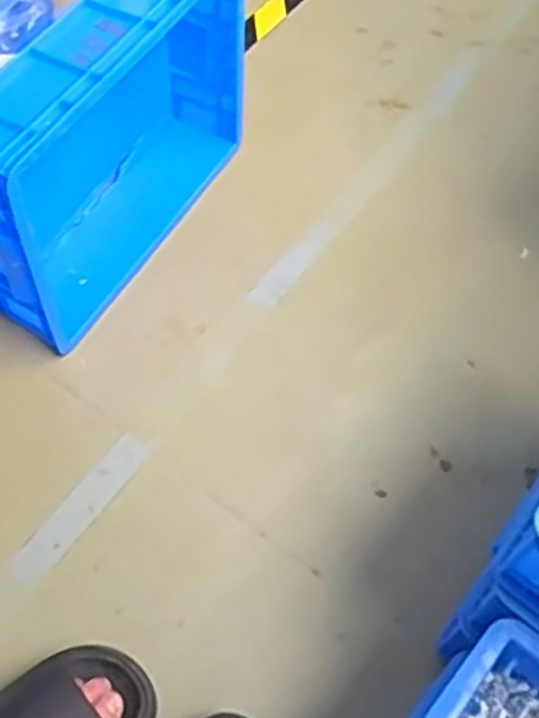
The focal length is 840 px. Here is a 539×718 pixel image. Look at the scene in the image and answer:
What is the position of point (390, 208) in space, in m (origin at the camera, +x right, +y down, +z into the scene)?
(0.153, -0.195, 1.092)

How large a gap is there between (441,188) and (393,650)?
597mm

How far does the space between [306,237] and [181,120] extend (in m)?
0.240

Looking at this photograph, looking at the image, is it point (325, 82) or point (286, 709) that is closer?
point (286, 709)

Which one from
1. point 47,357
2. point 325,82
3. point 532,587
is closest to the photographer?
point 532,587

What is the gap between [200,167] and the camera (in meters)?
1.094

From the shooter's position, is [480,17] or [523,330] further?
[480,17]

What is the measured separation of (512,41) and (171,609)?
965 millimetres

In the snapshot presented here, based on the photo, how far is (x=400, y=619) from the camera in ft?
2.694

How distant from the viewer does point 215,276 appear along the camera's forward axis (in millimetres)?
1024

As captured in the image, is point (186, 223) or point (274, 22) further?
point (274, 22)

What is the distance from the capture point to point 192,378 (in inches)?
37.68

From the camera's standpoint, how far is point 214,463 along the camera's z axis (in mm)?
899

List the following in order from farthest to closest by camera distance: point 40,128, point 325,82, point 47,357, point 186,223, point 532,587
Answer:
point 325,82 > point 186,223 > point 47,357 > point 40,128 > point 532,587

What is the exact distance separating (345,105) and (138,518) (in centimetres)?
64.4

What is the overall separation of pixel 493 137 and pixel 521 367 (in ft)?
1.228

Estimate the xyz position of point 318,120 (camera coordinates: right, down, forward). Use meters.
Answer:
(0.065, -0.328, 1.142)

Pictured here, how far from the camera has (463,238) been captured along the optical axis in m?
1.082

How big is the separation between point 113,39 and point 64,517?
48.0 centimetres

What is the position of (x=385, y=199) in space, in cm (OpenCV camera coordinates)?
(14.8, -20.9, 109.8)

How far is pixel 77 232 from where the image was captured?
3.353 feet

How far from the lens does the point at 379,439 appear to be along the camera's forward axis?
93.7 centimetres

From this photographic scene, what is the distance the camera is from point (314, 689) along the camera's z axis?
2.591 feet
